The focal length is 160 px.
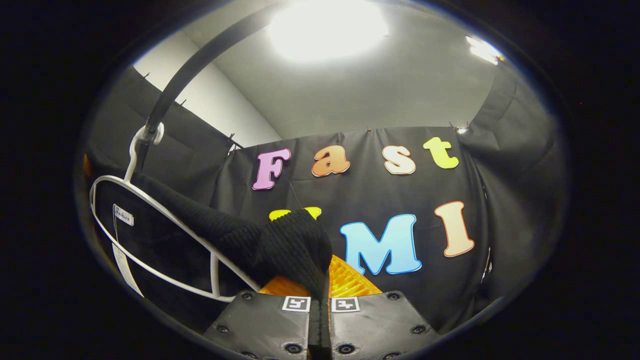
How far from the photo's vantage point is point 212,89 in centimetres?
150.1

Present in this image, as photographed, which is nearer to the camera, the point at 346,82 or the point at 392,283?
the point at 392,283

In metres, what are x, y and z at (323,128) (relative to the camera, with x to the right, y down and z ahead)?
(0.035, -1.053, 2.573)

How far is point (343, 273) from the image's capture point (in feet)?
0.315

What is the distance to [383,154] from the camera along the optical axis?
845 mm

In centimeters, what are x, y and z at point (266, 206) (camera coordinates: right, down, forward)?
(-30.9, 14.7, 84.8)

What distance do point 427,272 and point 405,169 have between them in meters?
0.590

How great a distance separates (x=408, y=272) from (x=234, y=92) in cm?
307.1

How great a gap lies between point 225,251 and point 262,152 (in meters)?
1.075

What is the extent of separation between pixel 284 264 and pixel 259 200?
855mm

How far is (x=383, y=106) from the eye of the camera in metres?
1.945

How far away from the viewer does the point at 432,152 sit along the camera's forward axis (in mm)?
770

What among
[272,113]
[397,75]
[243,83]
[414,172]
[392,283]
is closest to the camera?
[392,283]

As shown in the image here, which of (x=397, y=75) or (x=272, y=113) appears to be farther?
(x=272, y=113)

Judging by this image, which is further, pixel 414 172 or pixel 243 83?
pixel 243 83

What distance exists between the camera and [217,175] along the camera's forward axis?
0.970 meters

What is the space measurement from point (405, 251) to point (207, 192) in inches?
46.56

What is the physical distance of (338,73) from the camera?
1598 mm

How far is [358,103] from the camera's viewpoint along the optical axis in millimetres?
2003

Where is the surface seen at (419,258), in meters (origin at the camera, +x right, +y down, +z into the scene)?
(0.412, 0.360, 0.514)

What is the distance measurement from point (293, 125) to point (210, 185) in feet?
6.741

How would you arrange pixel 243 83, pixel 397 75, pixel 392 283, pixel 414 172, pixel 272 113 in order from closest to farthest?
pixel 392 283
pixel 414 172
pixel 397 75
pixel 243 83
pixel 272 113

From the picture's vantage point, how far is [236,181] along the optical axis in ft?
3.216
